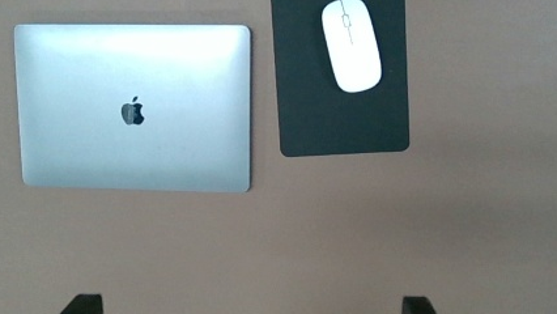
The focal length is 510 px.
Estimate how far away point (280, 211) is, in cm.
66.7
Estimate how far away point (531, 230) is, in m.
0.653
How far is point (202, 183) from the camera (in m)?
0.660
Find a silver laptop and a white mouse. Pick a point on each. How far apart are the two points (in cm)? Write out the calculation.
Silver laptop: pixel (130, 106), depth ≈ 65.1 cm
White mouse: pixel (348, 26), depth ≈ 60.5 cm
Gap across the image ≈ 29.0 cm
Depth gap = 65.1 - 60.5 = 4.6 cm
Distance = sqrt(gap across the image^2 + depth gap^2) = sqrt(29.0^2 + 4.6^2) = 29.4 cm
